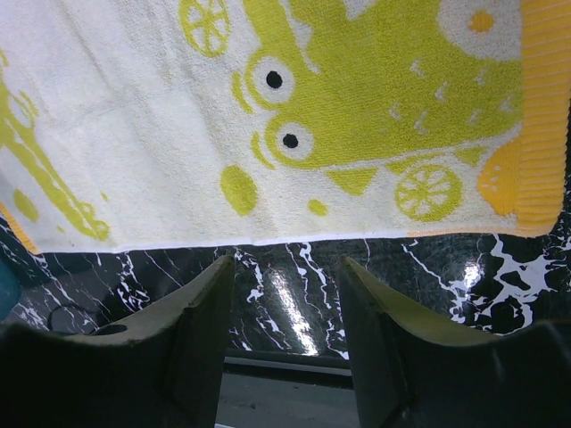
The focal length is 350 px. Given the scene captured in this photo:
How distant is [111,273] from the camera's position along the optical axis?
0.365 metres

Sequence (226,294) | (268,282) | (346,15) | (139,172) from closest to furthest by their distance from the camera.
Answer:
(226,294) → (346,15) → (139,172) → (268,282)

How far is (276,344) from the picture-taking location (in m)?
0.332

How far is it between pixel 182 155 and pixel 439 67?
167 millimetres

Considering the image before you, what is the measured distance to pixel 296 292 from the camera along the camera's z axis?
28.0cm

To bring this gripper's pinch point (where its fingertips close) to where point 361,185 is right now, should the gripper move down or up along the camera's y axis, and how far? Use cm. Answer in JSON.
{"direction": "up", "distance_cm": 3.8}

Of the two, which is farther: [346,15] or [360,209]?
[360,209]

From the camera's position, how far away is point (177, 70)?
0.206 m

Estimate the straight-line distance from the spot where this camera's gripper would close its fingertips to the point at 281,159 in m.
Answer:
0.085

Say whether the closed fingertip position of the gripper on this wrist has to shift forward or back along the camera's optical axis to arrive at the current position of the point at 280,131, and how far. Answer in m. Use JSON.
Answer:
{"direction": "forward", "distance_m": 0.055}

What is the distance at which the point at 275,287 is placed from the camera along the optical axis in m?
0.286

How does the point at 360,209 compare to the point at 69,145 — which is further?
the point at 69,145

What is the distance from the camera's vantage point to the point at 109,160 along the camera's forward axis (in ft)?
0.883

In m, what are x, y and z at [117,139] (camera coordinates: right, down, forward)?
(-0.126, -0.057, 0.254)

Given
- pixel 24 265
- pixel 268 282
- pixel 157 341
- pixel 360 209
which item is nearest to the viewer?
pixel 157 341

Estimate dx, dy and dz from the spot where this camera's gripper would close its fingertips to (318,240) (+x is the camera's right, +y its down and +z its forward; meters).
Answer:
(0.022, -0.004, 0.092)

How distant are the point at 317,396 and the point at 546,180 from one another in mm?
290

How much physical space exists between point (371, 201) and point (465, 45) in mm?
90

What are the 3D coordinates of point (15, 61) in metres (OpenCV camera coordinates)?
(-0.196, -0.112, 0.247)

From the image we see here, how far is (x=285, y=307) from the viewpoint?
0.295m

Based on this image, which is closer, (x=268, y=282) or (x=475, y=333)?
(x=475, y=333)

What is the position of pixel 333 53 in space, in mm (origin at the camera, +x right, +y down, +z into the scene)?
(22, -81, 170)

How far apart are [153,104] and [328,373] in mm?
275

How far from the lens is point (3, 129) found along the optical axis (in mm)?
293

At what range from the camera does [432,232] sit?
0.674 feet

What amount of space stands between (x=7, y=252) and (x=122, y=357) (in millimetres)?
492

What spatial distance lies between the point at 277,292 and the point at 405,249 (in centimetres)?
11.5
